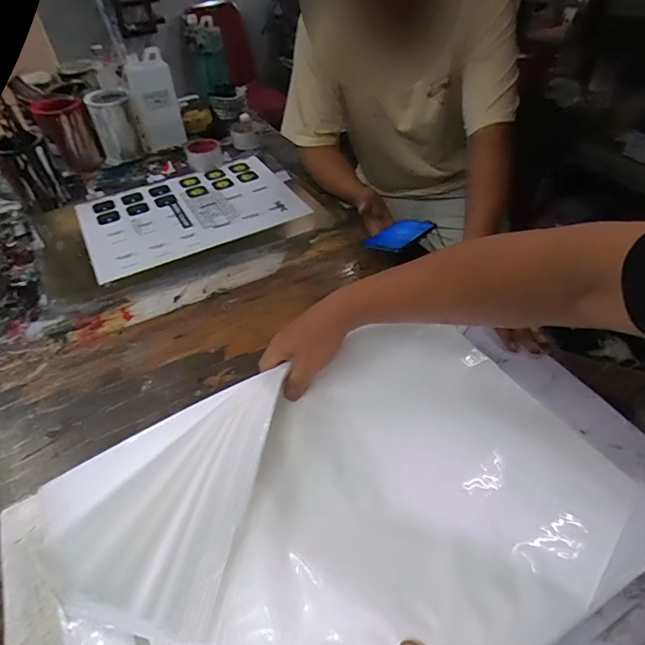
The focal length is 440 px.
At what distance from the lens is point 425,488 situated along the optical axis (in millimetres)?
425

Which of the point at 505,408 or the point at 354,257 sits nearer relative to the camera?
the point at 505,408

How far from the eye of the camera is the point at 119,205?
0.95 m

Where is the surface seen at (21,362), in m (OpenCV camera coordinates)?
(-0.448, 0.059, 0.661)

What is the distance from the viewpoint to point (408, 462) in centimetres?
44.3

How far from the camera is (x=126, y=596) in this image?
1.084 feet

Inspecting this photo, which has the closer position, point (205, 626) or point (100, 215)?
point (205, 626)

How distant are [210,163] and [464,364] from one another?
77.9 cm

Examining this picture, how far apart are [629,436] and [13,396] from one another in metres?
0.80

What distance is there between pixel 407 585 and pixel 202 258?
63.5 centimetres

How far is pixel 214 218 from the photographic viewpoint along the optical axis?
901mm

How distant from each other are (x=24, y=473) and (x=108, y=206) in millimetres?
604

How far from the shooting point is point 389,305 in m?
0.40

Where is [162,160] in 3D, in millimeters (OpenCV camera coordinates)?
(-382, -388, 1059)

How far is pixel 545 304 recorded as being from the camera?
330mm

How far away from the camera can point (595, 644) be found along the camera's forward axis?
0.40 metres

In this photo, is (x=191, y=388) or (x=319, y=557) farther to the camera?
(x=191, y=388)

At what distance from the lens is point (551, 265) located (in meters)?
0.31

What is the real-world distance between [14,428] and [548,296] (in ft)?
2.10

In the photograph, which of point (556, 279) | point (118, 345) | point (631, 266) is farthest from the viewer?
point (118, 345)

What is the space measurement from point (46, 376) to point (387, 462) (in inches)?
20.00

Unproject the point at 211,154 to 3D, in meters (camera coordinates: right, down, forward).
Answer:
(-0.254, -0.385, 1.018)

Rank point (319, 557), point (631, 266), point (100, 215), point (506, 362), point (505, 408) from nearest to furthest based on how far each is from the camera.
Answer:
point (631, 266) → point (319, 557) → point (505, 408) → point (506, 362) → point (100, 215)
